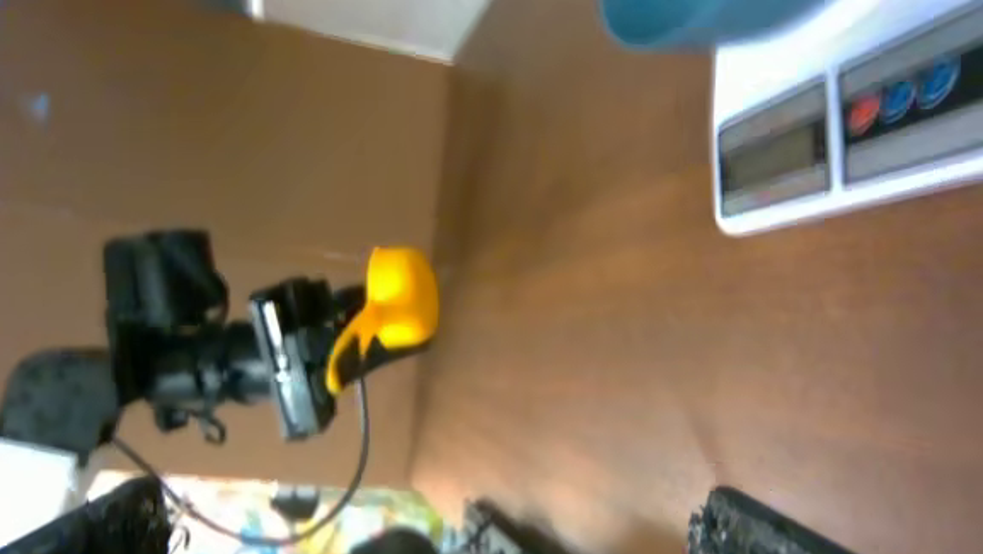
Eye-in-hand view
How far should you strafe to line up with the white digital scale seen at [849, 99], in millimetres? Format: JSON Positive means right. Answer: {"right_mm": 186}
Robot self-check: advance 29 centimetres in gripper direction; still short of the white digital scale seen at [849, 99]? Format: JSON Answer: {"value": false}
